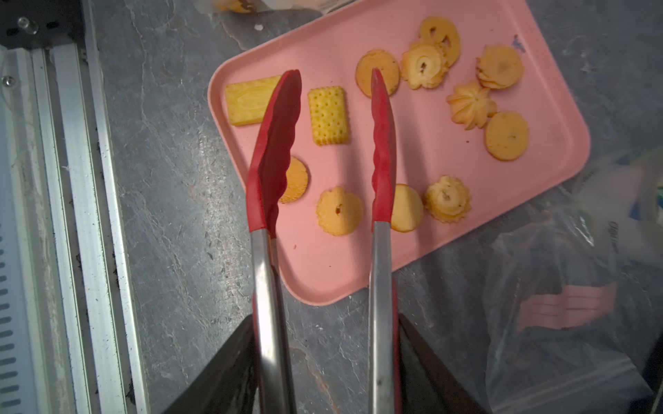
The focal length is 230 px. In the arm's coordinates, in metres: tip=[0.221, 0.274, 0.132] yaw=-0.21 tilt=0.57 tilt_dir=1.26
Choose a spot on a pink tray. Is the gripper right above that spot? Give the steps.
Pink tray: at (323, 272)
Going straight down, the gripper lands at: (319, 274)
Offset right in the image ≈ 0.004 m
Offset up in the image ≈ 0.002 m
Image right, in the arm's axes = (cos(yaw), sin(yaw)) = (cos(-0.21), sin(-0.21)) = (0.978, -0.208)
Image up, in the arm's axes = (-sin(yaw), cos(yaw)) = (0.208, 0.978)
Move = offset right × image right + offset up × image up = 0.004 × (0.978, -0.208) + 0.002 × (0.208, 0.978) = (0.004, 0.001) m
Target = tip + move = (0.221, 0.274) + (0.004, 0.001) = (0.225, 0.275) m
Distance to move = √(0.004² + 0.001²) = 0.004 m
Lined up (within 0.02 m)? 0.004 < 0.02, so yes
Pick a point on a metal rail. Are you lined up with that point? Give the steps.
Metal rail: at (68, 215)
Going straight down, the gripper lands at: (319, 274)
Offset right in the image ≈ -0.229 m
Offset up in the image ≈ 0.047 m
Image right, in the arm's axes = (cos(yaw), sin(yaw)) = (cos(-0.21), sin(-0.21)) = (0.978, -0.208)
Image up, in the arm's axes = (-sin(yaw), cos(yaw)) = (0.208, 0.978)
Move = offset right × image right + offset up × image up = -0.229 × (0.978, -0.208) + 0.047 × (0.208, 0.978) = (-0.214, 0.094) m
Target = tip + move = (0.221, 0.274) + (-0.214, 0.094) = (0.007, 0.368) m
Distance to move = √((-0.214)² + 0.094²) = 0.234 m
Lined up (within 0.02 m)? 0.234 ≥ 0.02, so no
